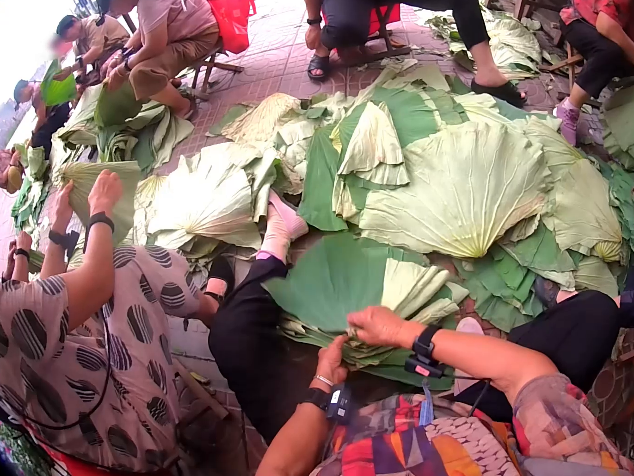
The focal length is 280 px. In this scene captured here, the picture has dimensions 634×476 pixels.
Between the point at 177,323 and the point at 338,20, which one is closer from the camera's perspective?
the point at 338,20

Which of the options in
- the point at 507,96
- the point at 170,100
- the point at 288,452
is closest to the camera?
the point at 288,452

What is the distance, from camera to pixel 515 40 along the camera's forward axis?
924 millimetres

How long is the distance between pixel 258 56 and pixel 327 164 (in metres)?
0.955

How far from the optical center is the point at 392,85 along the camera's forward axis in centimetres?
88.2

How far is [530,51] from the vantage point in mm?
893

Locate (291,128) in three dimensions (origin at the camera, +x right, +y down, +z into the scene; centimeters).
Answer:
(-10.0, -37.5, 93.1)

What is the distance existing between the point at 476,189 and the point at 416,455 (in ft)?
2.078

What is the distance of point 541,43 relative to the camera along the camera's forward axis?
3.266ft

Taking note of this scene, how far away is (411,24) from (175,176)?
1.384 m

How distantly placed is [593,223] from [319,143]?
893 millimetres

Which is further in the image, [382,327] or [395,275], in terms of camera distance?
[395,275]

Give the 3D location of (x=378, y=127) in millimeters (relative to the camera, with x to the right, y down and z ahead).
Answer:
(172, -319, 765)

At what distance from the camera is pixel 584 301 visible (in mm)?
253

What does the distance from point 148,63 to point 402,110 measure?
0.992 meters

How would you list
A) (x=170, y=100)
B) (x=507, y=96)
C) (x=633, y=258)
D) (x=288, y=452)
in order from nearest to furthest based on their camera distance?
1. (x=288, y=452)
2. (x=633, y=258)
3. (x=507, y=96)
4. (x=170, y=100)

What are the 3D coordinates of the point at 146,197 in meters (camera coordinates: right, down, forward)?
(-0.766, -0.166, 1.085)

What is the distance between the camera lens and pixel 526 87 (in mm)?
833

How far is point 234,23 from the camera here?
3.372 ft

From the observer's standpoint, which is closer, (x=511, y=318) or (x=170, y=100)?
(x=511, y=318)

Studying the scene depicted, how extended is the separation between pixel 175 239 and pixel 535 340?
0.987 m

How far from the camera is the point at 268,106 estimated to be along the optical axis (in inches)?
41.20

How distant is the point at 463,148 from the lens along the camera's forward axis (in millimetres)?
659
